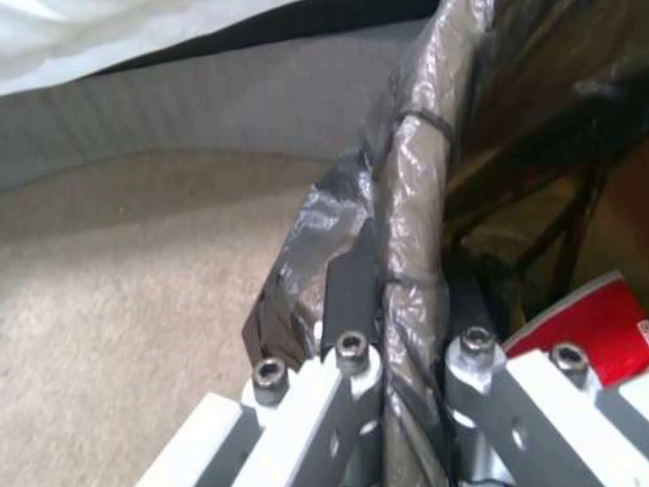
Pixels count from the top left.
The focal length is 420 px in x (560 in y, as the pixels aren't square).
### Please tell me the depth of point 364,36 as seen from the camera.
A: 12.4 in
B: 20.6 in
B

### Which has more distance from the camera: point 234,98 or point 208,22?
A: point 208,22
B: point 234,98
B

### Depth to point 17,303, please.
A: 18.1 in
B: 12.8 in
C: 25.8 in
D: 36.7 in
C

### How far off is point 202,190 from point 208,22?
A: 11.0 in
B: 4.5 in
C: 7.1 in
A

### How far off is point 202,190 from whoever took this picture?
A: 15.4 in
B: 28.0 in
B

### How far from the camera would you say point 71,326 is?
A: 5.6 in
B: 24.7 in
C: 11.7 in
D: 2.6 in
B

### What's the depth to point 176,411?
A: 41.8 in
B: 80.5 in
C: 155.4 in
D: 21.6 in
D

